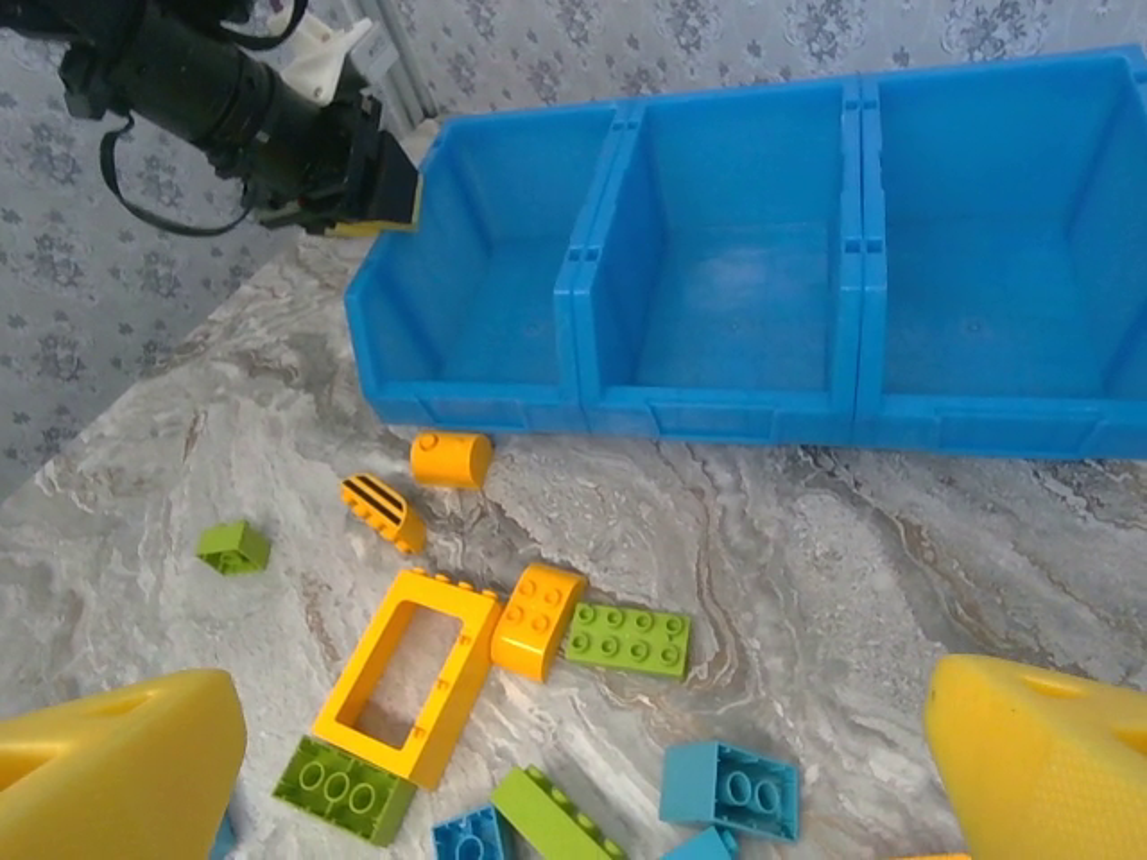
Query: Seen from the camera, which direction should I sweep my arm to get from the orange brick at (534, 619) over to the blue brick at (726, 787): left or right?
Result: right
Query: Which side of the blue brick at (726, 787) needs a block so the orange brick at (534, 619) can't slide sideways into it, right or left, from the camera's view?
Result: left
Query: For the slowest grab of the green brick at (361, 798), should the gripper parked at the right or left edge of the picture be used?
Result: right
